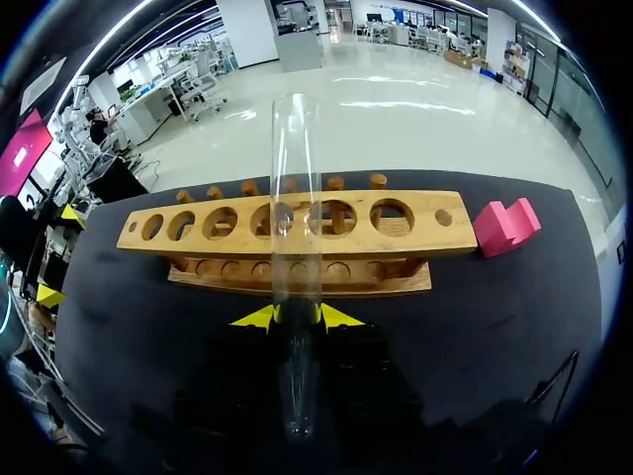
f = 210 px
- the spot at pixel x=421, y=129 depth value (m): 1.55
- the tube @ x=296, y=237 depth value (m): 0.08
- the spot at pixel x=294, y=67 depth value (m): 2.71
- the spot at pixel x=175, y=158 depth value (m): 1.85
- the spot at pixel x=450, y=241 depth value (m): 0.08
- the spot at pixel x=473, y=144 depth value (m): 1.39
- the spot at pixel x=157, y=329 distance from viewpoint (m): 0.16
